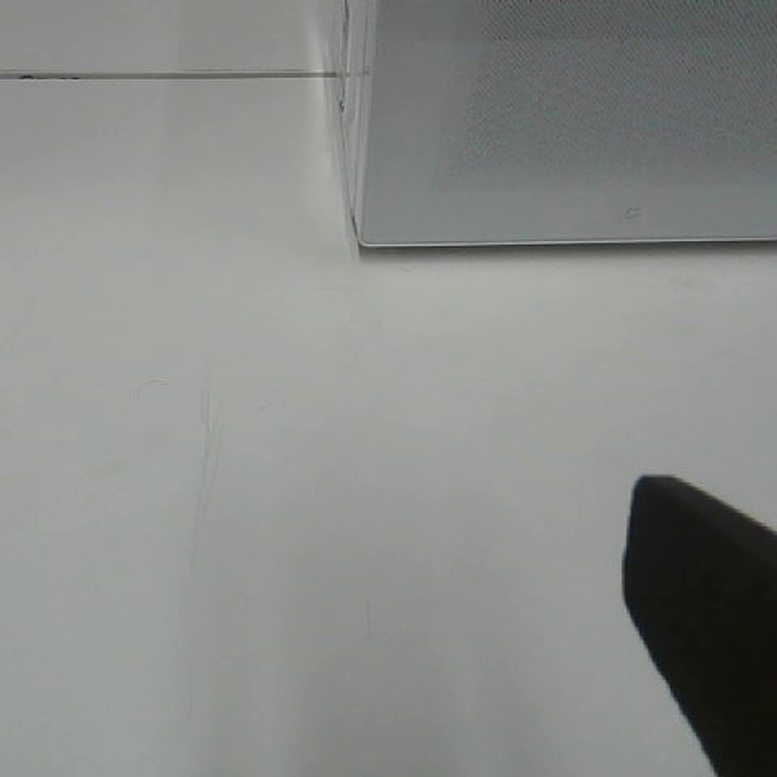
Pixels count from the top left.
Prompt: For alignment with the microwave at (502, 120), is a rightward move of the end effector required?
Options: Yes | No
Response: Yes

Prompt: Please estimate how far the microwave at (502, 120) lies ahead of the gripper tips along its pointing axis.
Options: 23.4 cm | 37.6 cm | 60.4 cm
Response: 37.6 cm

